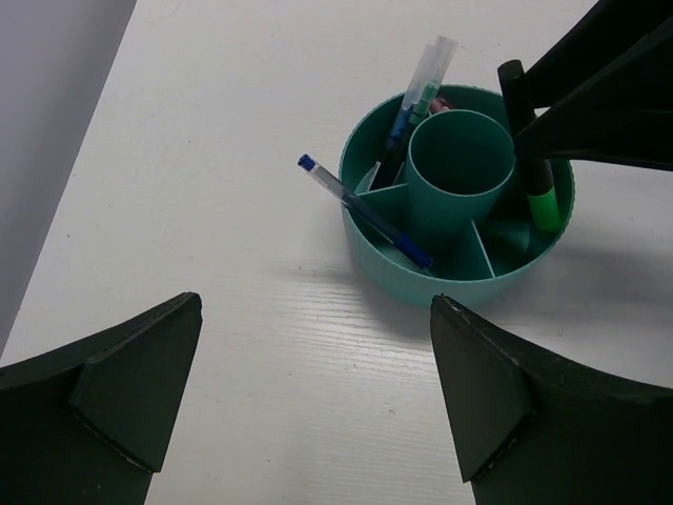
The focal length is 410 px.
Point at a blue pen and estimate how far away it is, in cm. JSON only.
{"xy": [313, 168], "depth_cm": 24.6}
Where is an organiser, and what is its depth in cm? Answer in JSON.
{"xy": [456, 199], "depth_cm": 23.4}
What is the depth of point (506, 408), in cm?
8.5
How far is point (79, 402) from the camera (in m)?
0.079
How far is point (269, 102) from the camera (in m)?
0.423
